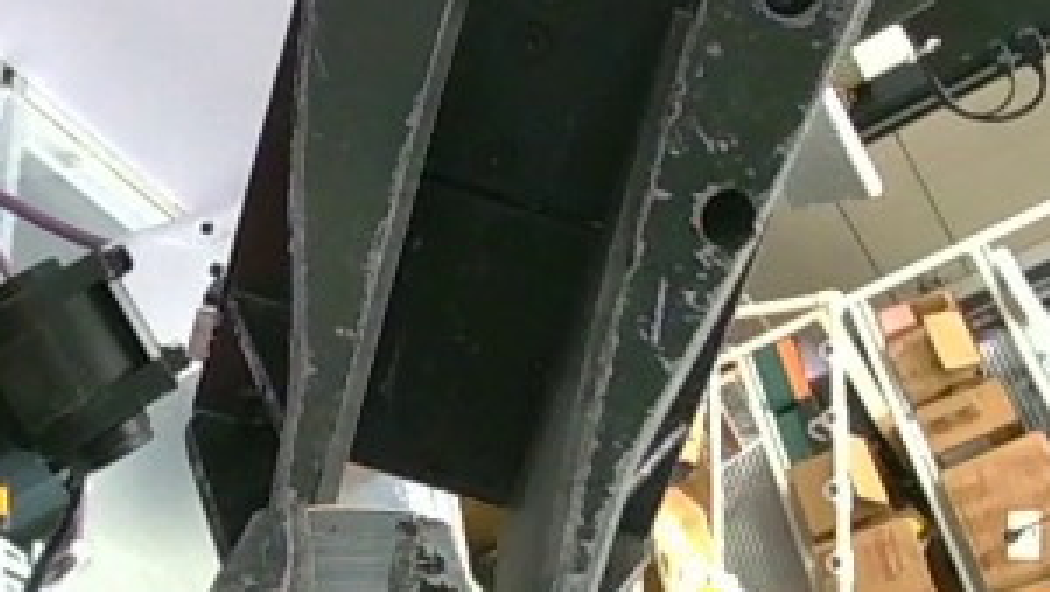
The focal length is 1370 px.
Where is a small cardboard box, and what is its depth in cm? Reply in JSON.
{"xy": [974, 418], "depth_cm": 375.7}
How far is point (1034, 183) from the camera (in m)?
3.857
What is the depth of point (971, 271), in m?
3.921
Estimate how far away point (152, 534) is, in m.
0.784
